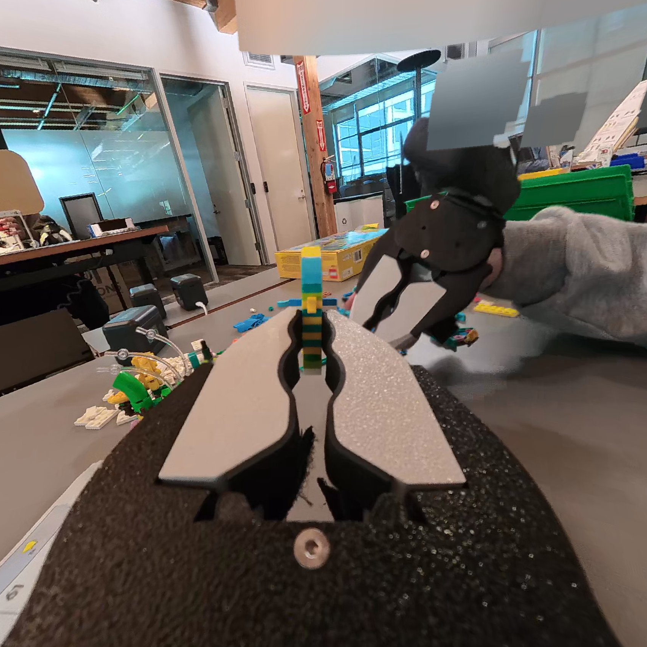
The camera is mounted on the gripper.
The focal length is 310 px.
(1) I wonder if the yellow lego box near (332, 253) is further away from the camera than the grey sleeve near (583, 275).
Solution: Yes
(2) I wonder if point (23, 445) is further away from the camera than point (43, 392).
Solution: No
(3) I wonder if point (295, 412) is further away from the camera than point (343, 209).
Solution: No
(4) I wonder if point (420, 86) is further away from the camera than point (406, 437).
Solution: Yes
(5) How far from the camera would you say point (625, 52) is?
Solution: 4905 mm
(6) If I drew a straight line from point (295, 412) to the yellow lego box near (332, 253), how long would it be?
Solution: 553 mm
